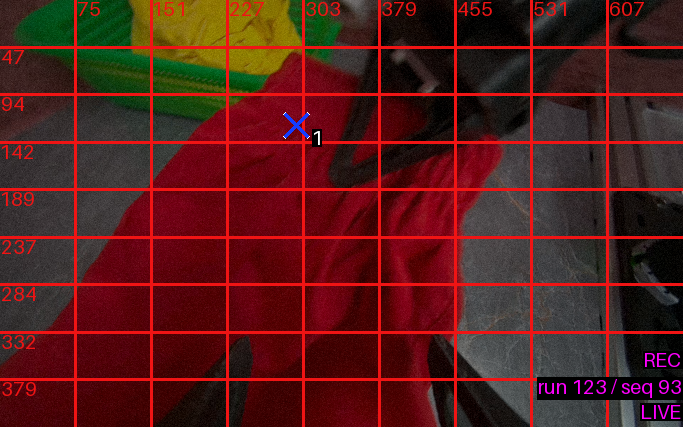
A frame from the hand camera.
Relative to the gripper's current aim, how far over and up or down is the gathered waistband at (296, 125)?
Left 1.0 inches, then up 2.6 inches.
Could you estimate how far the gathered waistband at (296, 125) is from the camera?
5.9 inches.
